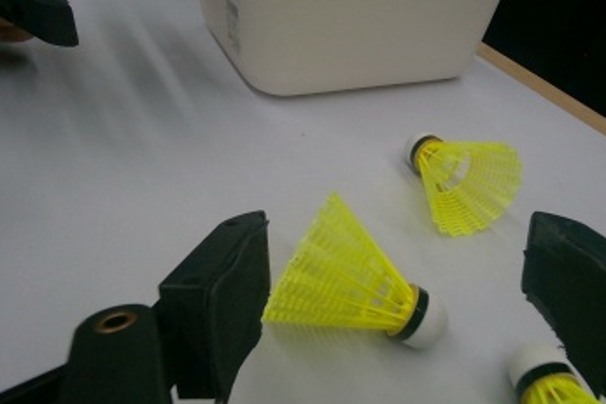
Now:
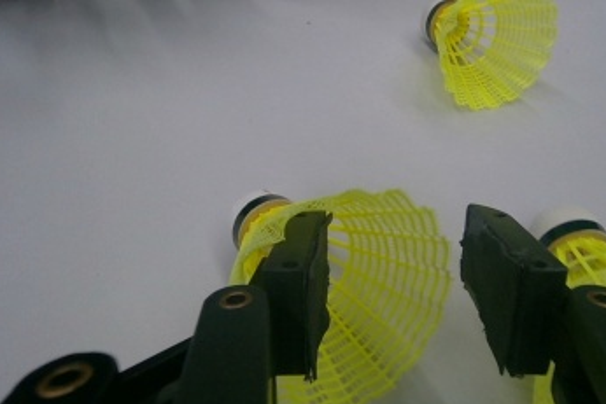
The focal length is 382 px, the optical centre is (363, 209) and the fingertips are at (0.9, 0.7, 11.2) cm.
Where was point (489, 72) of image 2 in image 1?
[463, 201]
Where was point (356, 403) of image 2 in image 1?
out of view
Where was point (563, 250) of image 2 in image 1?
[543, 390]
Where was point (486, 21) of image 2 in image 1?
[461, 158]
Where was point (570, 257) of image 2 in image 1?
[550, 398]
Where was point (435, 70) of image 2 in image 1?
[417, 193]
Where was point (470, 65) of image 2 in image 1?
[447, 192]
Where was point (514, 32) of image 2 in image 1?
[484, 172]
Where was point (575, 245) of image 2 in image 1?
[552, 385]
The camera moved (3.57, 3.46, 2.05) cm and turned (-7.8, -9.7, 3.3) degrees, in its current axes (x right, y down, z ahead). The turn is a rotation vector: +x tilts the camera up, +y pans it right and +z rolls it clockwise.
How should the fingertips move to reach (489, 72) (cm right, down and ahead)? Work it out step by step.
Same point in image 1: (463, 201)
Lens distortion: small
With the camera's turn undone = (463, 201) rotated by (7.8, 9.7, -3.3) degrees = (536, 138)
Shift in y = 138 - 72 = 66 px
Pixels from centre = 138 - 209 = -71 px
Depth = (focal length × move down - pixels from centre × move ahead) / shift = (382 × 3.46 - (-71) × 2.05) / 66 = (1321.72 - (-145.55)) / 66 = 1467.27 / 66 = 22.2 cm
Right of the camera = (x - centre x) × depth / focal length = (489 - 363) × 22.2 / 382 = 7.3 cm
Down from the camera = (y - centre y) × depth / focal length = (72 - 209) × 22.2 / 382 = -8.0 cm
From the fingertips = (right, down, depth) - fingertips = (7.3, -8.0, 22.2) - (0.9, 0.7, 11.2) = (6.4, -8.7, 11.0) cm
Between the fingers? no
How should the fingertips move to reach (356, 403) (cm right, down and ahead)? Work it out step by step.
Same point in image 1: out of view, so can't triangulate
Depth by eye ≈ 12.1 cm
Right of the camera = (x - centre x) × depth / focal length = (356 - 363) × 12.1 / 382 = -0.2 cm
Down from the camera = (y - centre y) × depth / focal length = (403 - 209) × 12.1 / 382 = 6.1 cm
From the fingertips = (right, down, depth) - fingertips = (-0.2, 6.1, 12.1) - (0.9, 0.7, 11.2) = (-1.1, 5.4, 0.9) cm
Between the fingers? no
